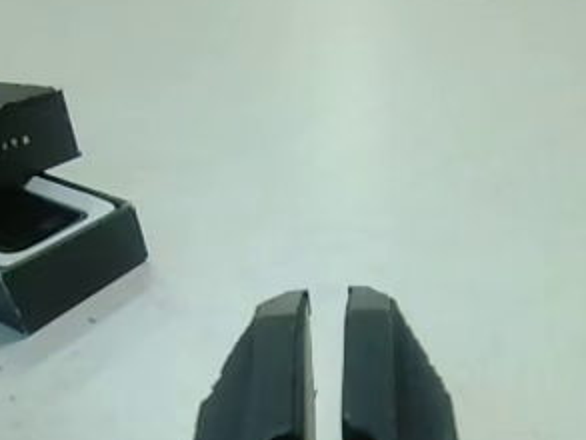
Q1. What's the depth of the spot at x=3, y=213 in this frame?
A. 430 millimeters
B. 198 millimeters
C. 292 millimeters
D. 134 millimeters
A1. B

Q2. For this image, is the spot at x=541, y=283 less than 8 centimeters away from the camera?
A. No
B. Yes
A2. A

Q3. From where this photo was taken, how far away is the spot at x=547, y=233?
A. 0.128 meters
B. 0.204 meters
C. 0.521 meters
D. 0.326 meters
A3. B

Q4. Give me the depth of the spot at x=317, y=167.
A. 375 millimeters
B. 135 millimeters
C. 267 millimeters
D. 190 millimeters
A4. C

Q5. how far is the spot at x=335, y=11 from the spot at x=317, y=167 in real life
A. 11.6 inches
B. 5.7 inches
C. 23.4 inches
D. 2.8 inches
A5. A

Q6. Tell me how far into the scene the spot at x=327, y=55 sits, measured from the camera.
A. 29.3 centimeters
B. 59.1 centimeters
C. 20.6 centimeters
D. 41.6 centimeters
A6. D

